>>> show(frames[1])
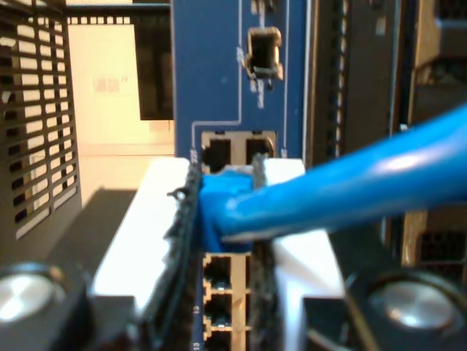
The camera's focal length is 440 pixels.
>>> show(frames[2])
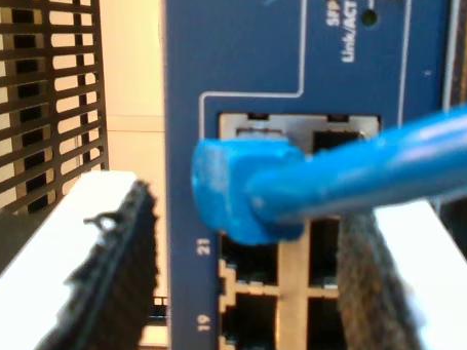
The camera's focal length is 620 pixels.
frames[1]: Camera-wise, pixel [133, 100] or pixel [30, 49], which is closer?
Pixel [30, 49]
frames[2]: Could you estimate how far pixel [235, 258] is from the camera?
~10.7 centimeters
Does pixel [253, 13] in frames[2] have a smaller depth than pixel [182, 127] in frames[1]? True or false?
True
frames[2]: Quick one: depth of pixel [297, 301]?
~10.6 centimeters
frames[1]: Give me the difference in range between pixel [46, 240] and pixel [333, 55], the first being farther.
~28.8 centimeters
